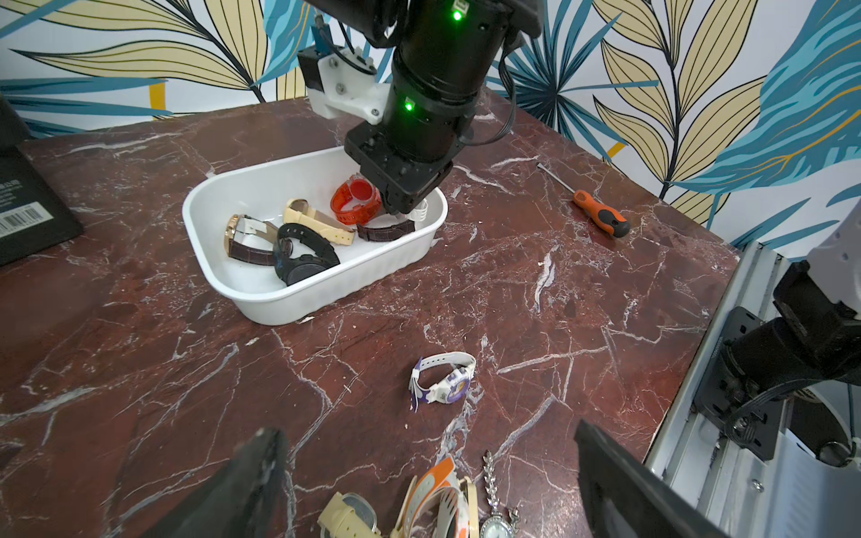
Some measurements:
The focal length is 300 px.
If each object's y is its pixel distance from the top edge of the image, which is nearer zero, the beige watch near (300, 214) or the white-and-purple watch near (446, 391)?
the beige watch
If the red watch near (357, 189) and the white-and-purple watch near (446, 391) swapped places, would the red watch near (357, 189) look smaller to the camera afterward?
no
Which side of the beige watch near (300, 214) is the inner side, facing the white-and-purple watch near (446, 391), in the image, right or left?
right
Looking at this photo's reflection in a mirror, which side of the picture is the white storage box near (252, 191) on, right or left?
right
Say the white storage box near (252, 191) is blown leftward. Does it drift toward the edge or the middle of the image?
the edge
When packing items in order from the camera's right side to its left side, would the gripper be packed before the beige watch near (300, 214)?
yes
